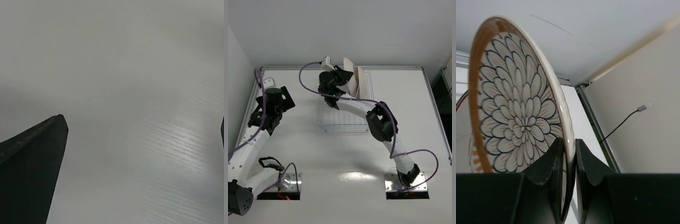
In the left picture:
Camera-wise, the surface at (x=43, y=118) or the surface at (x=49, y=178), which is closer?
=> surface at (x=49, y=178)
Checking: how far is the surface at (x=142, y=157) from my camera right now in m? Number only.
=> 0.360
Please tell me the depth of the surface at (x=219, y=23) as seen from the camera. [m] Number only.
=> 0.369
